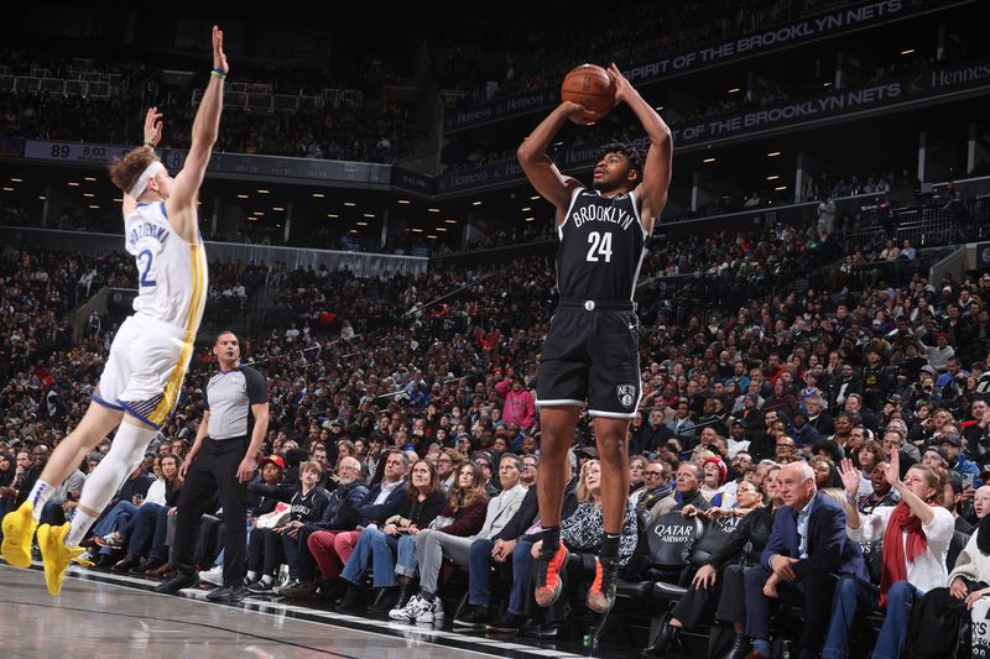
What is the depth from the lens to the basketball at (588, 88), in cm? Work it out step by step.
Edge pixels: (564, 76), (616, 102)
Physical size across the line of sight ≈ 27.2 cm
Size in pixels = √((616 − 564)² + (102 − 76)²) = 58 px
Focal length ≈ 1030 px
Distance = focal length × physical size / size in pixels = 1030 × 27.2 / 58 = 483.0 cm
